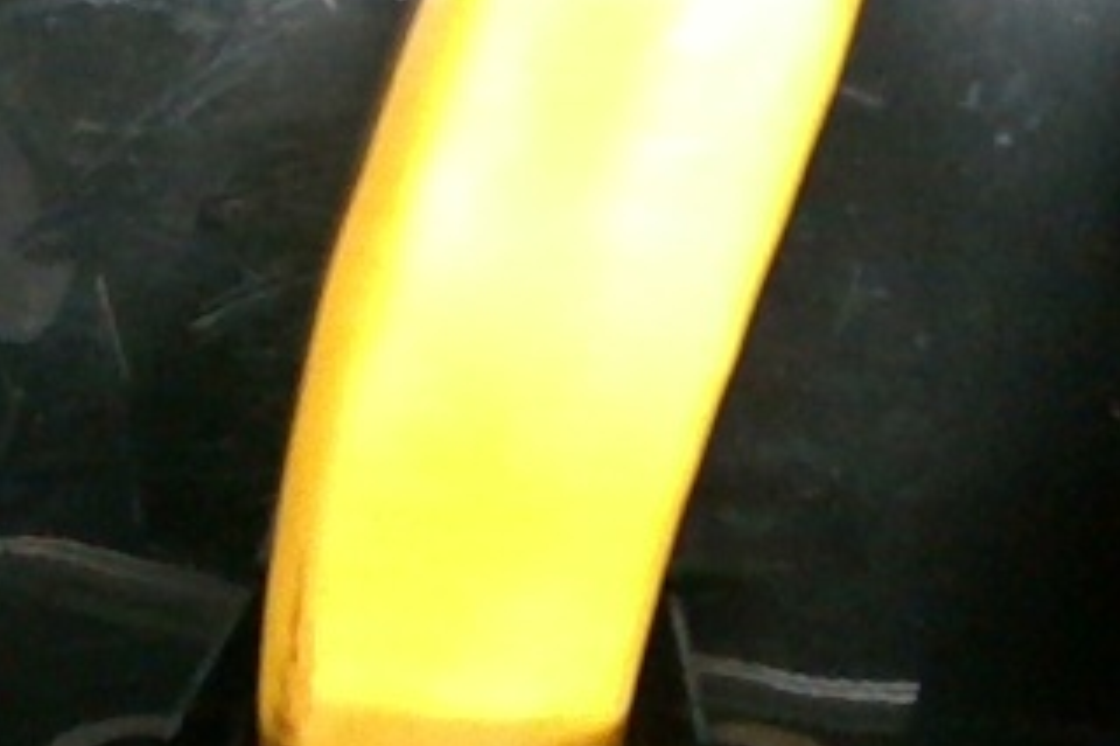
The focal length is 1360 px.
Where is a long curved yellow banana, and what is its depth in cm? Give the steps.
Location: (614, 82)
Endpoints: (334, 255), (728, 366)
Size in the image = √((728 - 334)² + (366 - 255)²) = 409 px
True size ≈ 3.5 cm
Distance from the camera = focal length × true size / size in the image = 1360 × 3.5 / 409 = 11.6 cm
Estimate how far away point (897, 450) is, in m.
0.151
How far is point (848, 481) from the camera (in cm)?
15.2
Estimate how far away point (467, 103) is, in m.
0.110
